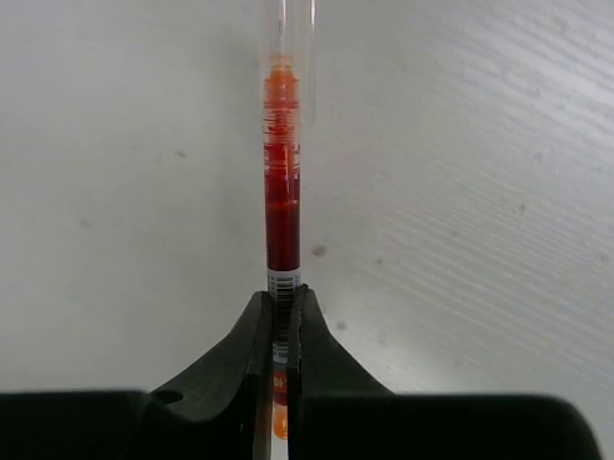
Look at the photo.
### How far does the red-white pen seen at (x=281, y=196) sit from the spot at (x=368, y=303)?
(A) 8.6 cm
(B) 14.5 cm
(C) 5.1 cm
A

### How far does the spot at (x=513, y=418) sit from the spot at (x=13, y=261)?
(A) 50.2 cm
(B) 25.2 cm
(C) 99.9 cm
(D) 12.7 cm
B

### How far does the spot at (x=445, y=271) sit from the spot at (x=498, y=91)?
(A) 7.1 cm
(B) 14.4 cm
A

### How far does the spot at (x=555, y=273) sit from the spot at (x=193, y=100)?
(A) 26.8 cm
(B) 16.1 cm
B

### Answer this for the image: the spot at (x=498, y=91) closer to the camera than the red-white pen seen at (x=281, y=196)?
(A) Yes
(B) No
B

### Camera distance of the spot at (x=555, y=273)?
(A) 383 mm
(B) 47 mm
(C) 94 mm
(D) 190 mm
D

